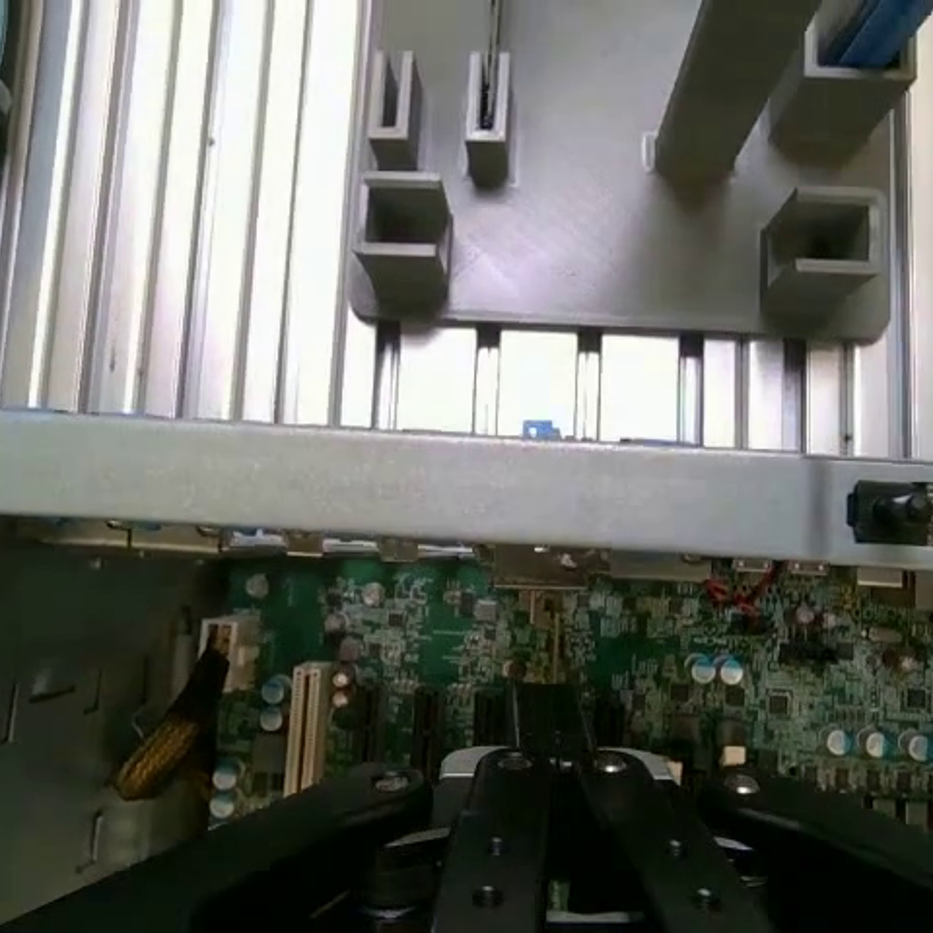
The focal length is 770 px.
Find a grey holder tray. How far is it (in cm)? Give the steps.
Position in the image: (568, 232)
Opposite edges: (359, 150), (889, 174)
Size in pixels = √((889 - 359)² + (174 - 150)²) = 531 px
Physical size ≈ 21.0 cm
Distance from the camera = focal length × physical size / size in pixels = 770 × 21.0 / 531 = 30.5 cm
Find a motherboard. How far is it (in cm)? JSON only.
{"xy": [809, 671], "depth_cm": 26.1}
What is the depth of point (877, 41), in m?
0.252
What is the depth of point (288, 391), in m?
0.302
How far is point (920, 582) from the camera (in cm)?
23.5
